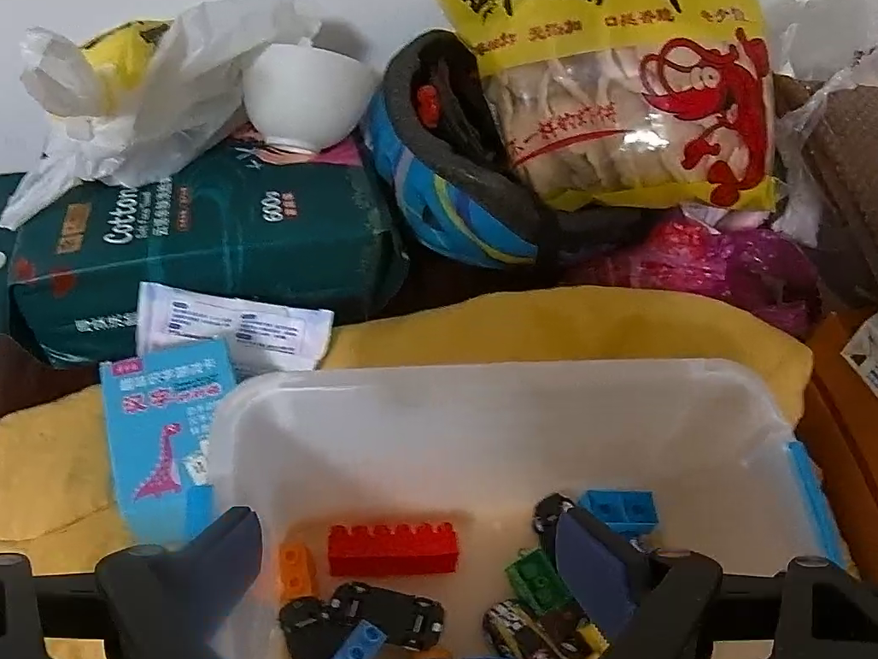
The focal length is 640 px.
<question>Ignoring how they appear in the image, which is bigger: the yellow prawn cracker bag at (613, 51) or the long red brick at (394, 547)? Answer in JSON.</question>
<answer>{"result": "yellow prawn cracker bag"}</answer>
<question>I need the blue helmet at (459, 179) at the green cotton pack at (204, 246). Do I move it left or right in the picture? Answer in JSON.</question>
<answer>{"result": "left"}</answer>
<question>quick one: does the white bowl at (306, 97) move right or left to get to the blue dinosaur box at (165, 443)? Answer in JSON.</question>
<answer>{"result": "left"}</answer>
<question>which way does the long red brick at (394, 547) need to move to get to the green cotton pack at (204, 246)? left or right? Answer in JSON.</question>
<answer>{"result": "left"}</answer>
<question>Can you tell me if the blue dinosaur box at (165, 443) is right or left of the yellow prawn cracker bag at (613, 51) in this shot? Answer in JSON.</question>
<answer>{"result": "left"}</answer>
<question>The blue helmet at (459, 179) remains still. In the picture, must the yellow prawn cracker bag at (613, 51) travel down or up to get to it? Answer in JSON.</question>
<answer>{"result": "down"}</answer>
